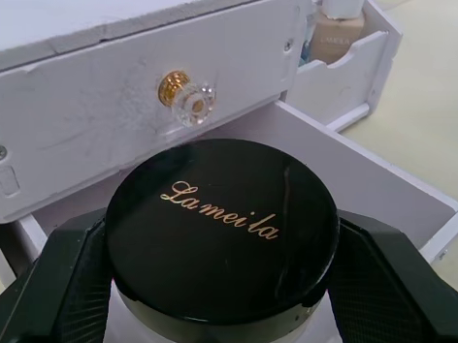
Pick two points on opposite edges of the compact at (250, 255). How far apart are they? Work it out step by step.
True size ≈ 4.6 cm
Opposite edges: (109, 255), (334, 255)
Size in the image = 334 − 109 = 225 px
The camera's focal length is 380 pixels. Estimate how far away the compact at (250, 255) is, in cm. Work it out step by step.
Depth = focal length × true size ÷ size in the image = 380 × 4.6 ÷ 225 = 7.8 cm
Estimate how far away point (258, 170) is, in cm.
9.1
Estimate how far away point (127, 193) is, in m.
0.090
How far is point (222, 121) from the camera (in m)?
0.173
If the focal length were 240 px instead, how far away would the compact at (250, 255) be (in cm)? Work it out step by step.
Depth = focal length × true size ÷ size in the image = 240 × 4.6 ÷ 225 = 4.9 cm
